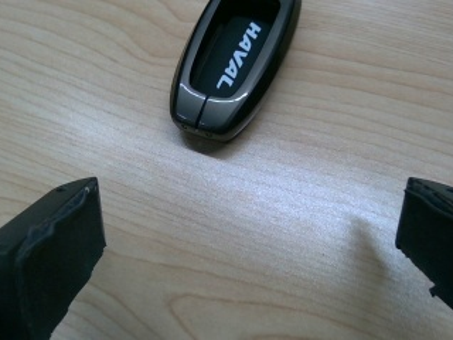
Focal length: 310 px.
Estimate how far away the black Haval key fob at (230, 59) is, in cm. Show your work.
Actual size ≈ 3.8 cm
Edge pixels: (188, 40), (270, 78)
Apparent size = sqrt((270 - 188)^2 + (78 - 40)^2) = 90 px
Distance from the camera = focal length * actual size / apparent size = 310 * 3.8 / 90 = 13.1 cm
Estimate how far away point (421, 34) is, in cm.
14.1
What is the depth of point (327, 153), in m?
0.12
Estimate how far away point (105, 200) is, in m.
0.12
